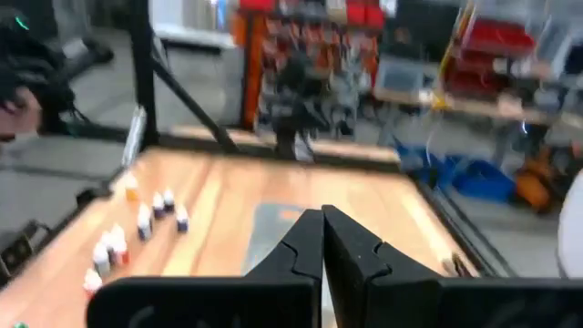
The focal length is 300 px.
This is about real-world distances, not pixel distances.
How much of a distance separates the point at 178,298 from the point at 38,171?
2646 mm

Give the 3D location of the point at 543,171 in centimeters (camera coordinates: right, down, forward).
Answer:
(197.2, 4.7, 230.3)

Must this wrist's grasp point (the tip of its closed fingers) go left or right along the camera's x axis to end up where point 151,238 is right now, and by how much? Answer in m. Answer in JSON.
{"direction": "left", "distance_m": 0.246}

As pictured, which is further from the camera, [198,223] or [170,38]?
[170,38]

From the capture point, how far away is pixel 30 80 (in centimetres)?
67.0

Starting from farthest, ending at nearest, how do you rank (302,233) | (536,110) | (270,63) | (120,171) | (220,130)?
1. (536,110)
2. (270,63)
3. (220,130)
4. (120,171)
5. (302,233)

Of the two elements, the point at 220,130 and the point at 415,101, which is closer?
the point at 220,130

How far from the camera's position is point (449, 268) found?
1.659 feet

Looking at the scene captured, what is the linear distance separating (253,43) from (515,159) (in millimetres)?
2970

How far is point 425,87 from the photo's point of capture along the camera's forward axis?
7.894ft

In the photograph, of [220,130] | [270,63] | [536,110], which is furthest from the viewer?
[536,110]

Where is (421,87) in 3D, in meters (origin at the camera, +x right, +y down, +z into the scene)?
(0.969, -0.586, 2.218)

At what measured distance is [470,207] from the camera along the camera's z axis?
2372 mm

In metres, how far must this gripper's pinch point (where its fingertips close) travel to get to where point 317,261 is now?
0.044

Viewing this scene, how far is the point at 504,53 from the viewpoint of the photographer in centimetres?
374.1

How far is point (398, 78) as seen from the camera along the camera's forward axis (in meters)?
2.208

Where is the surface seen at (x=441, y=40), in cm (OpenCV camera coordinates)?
(204.9, -172.5, 404.3)

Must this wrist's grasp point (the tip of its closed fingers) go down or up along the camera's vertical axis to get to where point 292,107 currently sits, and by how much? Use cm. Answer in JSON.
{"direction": "up", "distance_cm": 13.2}

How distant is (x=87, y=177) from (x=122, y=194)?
182.3 centimetres

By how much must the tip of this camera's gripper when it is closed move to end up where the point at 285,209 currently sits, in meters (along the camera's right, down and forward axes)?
(-0.022, 0.053, 0.377)

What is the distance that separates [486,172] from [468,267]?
2479 mm

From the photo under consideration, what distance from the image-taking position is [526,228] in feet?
7.260

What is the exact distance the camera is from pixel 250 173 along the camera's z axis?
2.399 feet

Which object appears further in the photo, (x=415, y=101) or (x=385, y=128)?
(x=385, y=128)

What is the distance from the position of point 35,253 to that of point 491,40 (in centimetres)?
479.7

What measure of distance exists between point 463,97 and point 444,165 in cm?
60.3

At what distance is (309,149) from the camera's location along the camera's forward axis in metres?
0.820
